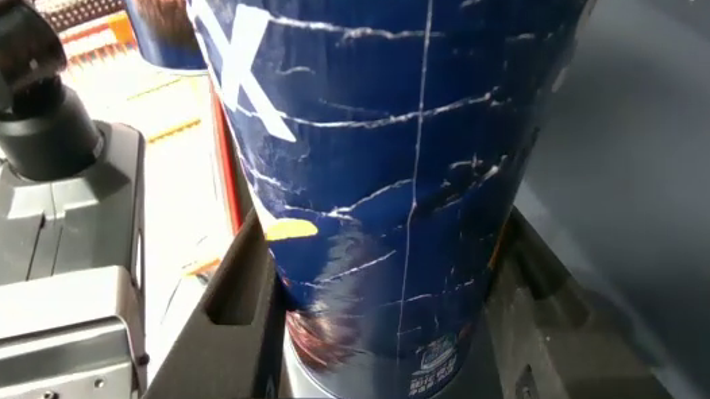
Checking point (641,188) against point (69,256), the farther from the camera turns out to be point (69,256).
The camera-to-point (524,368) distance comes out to 0.088 m.
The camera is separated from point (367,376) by 0.106 m.
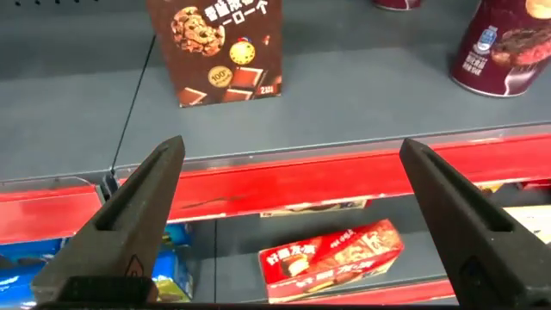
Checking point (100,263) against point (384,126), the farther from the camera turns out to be point (384,126).
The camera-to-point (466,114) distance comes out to 0.224 m.
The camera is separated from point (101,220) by 0.077 m.
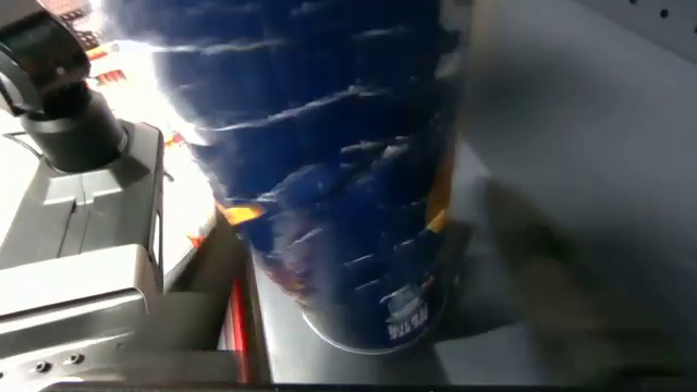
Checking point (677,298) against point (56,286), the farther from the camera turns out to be point (56,286).
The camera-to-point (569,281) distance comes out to 0.152 m.
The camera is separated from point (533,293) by 0.151 m.
